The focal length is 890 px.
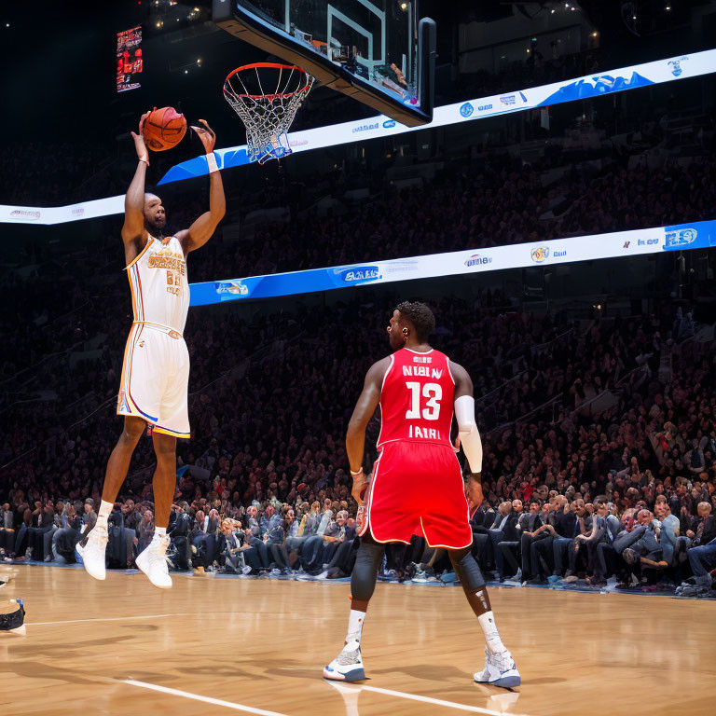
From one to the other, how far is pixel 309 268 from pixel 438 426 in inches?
655

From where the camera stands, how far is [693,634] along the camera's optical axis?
6246 mm

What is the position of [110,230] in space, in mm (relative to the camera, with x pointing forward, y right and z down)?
(26516, -7358, -3783)

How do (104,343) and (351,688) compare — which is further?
(104,343)

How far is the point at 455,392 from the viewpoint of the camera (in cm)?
458

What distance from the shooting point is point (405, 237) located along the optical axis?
20359mm

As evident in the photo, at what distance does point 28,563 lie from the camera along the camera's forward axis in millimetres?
14492

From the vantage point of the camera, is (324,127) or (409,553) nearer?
(409,553)

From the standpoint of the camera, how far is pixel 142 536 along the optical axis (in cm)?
1363

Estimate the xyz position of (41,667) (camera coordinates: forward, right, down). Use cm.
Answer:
(454, -161, 158)

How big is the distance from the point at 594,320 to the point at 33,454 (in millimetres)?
13516

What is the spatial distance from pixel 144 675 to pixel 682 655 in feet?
10.0

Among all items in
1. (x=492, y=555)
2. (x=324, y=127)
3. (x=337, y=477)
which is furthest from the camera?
(x=324, y=127)

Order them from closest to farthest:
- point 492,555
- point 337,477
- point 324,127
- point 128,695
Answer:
point 128,695
point 492,555
point 337,477
point 324,127

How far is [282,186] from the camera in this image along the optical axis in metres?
23.6

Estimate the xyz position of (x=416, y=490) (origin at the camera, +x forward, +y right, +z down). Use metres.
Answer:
(4.38, 0.29, 0.65)

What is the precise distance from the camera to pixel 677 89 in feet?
67.4

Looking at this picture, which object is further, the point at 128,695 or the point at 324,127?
the point at 324,127

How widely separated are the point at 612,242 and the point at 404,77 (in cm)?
1033

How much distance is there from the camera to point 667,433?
13750mm

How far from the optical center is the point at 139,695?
385cm

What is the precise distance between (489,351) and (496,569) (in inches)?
300

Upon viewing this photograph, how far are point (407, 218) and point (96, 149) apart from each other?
1145cm
